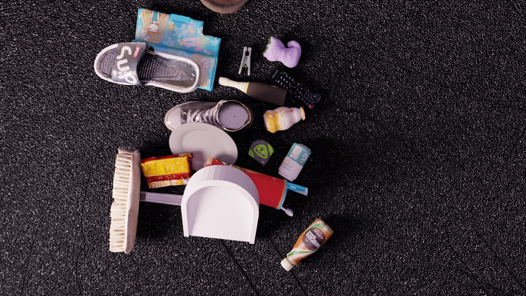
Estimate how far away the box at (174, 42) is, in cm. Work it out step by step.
Edges: (138, 10), (217, 66)
Actual size ≈ 25.6 cm
Size in pixels = √((217 − 138)² + (66 − 10)²) = 97 px
Focal length ≈ 380 px
Depth = focal length × actual size / size in pixels = 380 × 25.6 / 97 = 100.3 cm
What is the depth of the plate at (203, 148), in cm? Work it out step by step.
Edges: (169, 146), (236, 146)
Actual size ≈ 17.4 cm
Size in pixels = 236 − 169 = 67 px
Depth = focal length × actual size / size in pixels = 380 × 17.4 / 67 = 98.7 cm
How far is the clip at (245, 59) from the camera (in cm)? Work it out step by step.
Edges: (245, 46), (240, 74)
Actual size ≈ 7.6 cm
Size in pixels = √((245 − 240)² + (74 − 46)²) = 28 px
Depth = focal length × actual size / size in pixels = 380 × 7.6 / 28 = 103.1 cm
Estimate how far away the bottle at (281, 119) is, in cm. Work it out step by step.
Edges: (264, 123), (304, 112)
Actual size ≈ 11.2 cm
Size in pixels = √((304 − 264)² + (123 − 112)²) = 41 px
Depth = focal length × actual size / size in pixels = 380 × 11.2 / 41 = 103.8 cm
